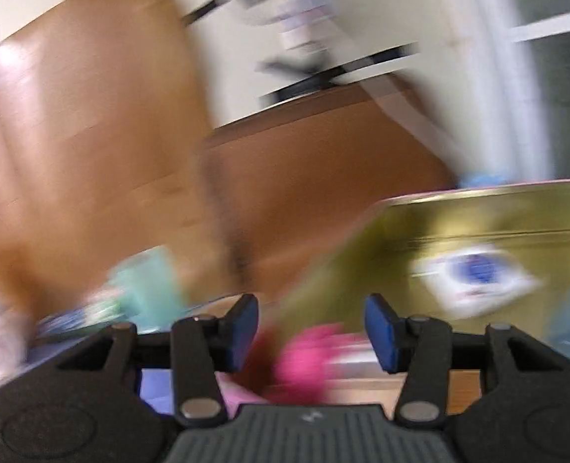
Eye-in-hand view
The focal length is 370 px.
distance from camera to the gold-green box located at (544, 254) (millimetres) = 303
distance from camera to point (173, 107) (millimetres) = 518
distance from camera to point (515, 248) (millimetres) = 329
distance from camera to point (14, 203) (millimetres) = 550
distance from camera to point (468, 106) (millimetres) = 534
